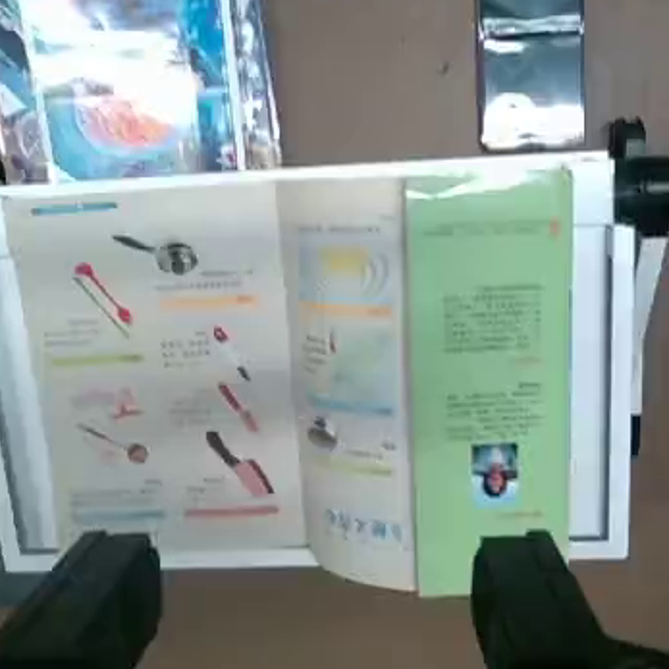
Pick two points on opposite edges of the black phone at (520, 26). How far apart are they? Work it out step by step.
Physical size ≈ 7.3 cm
Edges: (479, 28), (583, 25)
Size in the image = sqrt((583 - 479)^2 + (28 - 25)^2) = 104 px
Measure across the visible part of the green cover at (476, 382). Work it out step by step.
Physical size ≈ 8.5 cm
Edges: (413, 382), (567, 382)
Size in the image = 567 - 413 = 154 px
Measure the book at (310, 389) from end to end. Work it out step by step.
Physical size ≈ 32.6 cm
Edges: (42, 405), (567, 375)
Size in the image = sqrt((567 - 42)^2 + (405 - 375)^2) = 526 px
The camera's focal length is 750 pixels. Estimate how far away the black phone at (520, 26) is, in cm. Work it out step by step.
Distance from the camera = focal length * physical size / size in the image = 750 * 7.3 / 104 = 52.6 cm
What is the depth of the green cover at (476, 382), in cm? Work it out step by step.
Distance from the camera = focal length * physical size / size in the image = 750 * 8.5 / 154 = 41.4 cm
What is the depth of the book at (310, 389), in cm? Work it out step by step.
Distance from the camera = focal length * physical size / size in the image = 750 * 32.6 / 526 = 46.5 cm
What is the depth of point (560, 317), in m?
0.402
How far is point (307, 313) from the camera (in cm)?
43.3
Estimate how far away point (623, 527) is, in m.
0.475
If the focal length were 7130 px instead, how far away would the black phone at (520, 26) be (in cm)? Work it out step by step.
Distance from the camera = focal length * physical size / size in the image = 7130 * 7.3 / 104 = 500.5 cm
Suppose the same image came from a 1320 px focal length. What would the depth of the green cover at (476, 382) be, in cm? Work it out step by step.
Distance from the camera = focal length * physical size / size in the image = 1320 * 8.5 / 154 = 72.9 cm
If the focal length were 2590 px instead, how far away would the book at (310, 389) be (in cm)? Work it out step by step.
Distance from the camera = focal length * physical size / size in the image = 2590 * 32.6 / 526 = 160.5 cm
